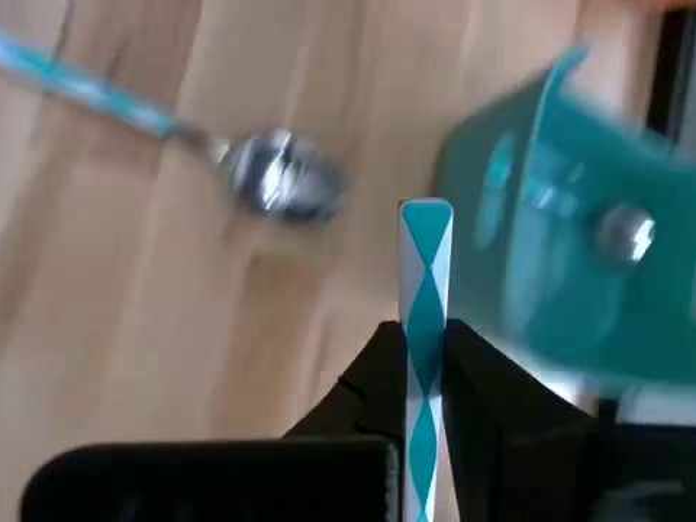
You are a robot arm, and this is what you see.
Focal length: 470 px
1. Next, the distance between pixel x=174, y=142 and the teal spoon at pixel x=424, y=290. [centimetres]
14.5
2. Camera distance of the teal spoon at pixel x=424, y=290 in centimetres?
9.2
3. Need depth of pixel x=81, y=164 from the camera. [centimetres]
18.2
4. Which of these is closer to the viewer: pixel x=637, y=142 or pixel x=435, y=380?
pixel x=435, y=380
5. how far past pixel x=387, y=351 is pixel x=174, y=142, depth-wise
[centimetres]
11.0
6. Judge whether pixel x=131, y=226 lies more than 39 cm away from the camera. Reply YES or NO.
NO
7. Estimate the distance from the camera to pixel x=9, y=393. [centimetres]
17.5
